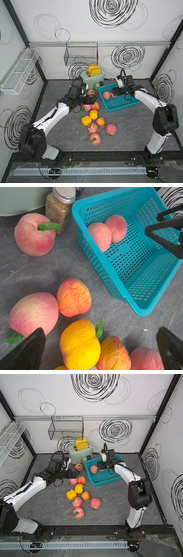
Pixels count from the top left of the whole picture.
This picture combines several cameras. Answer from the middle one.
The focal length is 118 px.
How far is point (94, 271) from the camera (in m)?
0.33
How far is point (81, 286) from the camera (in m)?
0.24
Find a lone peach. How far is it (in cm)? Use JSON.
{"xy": [33, 235], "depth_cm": 21.6}
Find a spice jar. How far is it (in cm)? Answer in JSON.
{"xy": [60, 204], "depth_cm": 23.4}
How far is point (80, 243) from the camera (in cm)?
31.7
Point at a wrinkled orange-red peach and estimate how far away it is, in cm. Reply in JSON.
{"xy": [73, 297], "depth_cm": 22.3}
